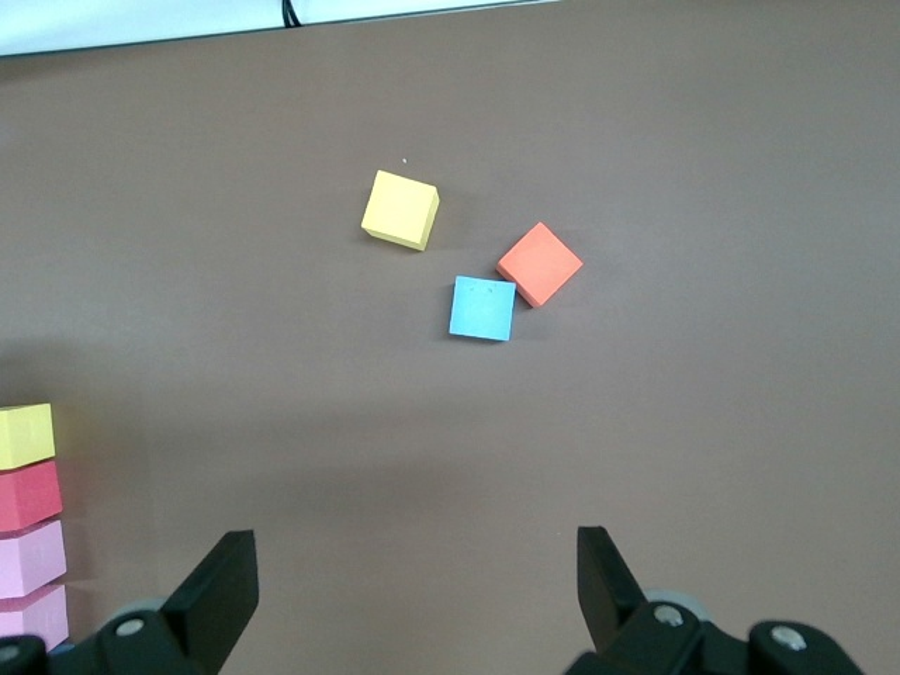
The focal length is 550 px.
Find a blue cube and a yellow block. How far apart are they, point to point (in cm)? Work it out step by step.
Blue cube: pixel (483, 301), depth ~ 55.0 cm
Yellow block: pixel (401, 210), depth ~ 55.1 cm
Offset in the image plane ~ 12.4 cm
Depth offset = 55.1 - 55.0 = 0.1 cm
Distance = sqrt(offset in the image plane**2 + depth offset**2) = sqrt(12.4**2 + 0.1**2) = 12.4 cm
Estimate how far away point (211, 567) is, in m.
0.126
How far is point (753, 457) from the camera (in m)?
0.599
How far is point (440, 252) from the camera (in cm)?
61.0
